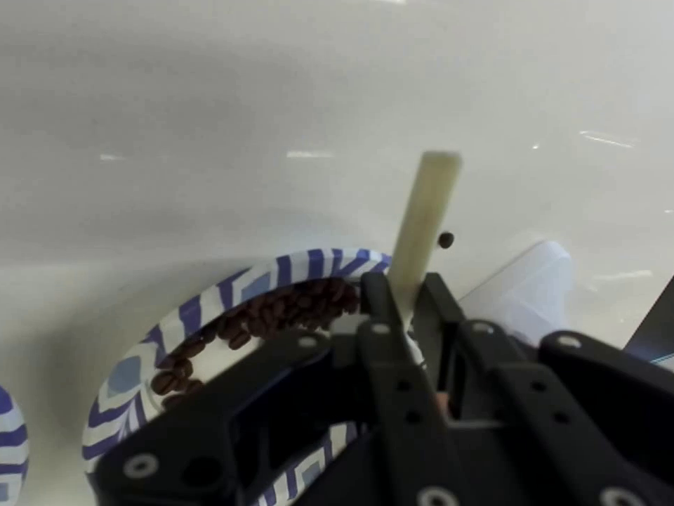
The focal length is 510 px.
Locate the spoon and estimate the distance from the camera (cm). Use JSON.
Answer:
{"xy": [425, 211], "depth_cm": 15.1}

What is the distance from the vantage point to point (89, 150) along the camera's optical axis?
0.485ft

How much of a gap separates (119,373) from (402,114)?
136 mm

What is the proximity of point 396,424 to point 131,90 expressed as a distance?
0.385 ft

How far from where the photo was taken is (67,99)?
0.137 metres

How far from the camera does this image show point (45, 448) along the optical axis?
20.1 cm

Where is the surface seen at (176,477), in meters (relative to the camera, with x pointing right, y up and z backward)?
(-0.026, -0.036, -0.081)

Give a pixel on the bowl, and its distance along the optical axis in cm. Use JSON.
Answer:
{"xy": [191, 316], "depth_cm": 15.6}

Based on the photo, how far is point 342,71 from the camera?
0.176m

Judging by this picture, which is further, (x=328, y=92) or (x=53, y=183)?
(x=328, y=92)

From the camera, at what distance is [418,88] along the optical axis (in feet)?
0.644

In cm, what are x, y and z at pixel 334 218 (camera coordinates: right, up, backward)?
(-0.1, 1.4, -21.2)

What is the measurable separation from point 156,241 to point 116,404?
0.055 metres

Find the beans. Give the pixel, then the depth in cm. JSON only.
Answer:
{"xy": [278, 308], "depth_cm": 21.2}

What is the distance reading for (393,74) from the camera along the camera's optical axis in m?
0.187

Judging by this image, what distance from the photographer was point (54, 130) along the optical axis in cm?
14.0

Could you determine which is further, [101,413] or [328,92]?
[328,92]

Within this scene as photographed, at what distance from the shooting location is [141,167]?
15.8cm

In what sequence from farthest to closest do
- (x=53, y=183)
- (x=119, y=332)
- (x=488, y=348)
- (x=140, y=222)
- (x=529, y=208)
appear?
1. (x=529, y=208)
2. (x=119, y=332)
3. (x=140, y=222)
4. (x=53, y=183)
5. (x=488, y=348)

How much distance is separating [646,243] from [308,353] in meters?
0.342
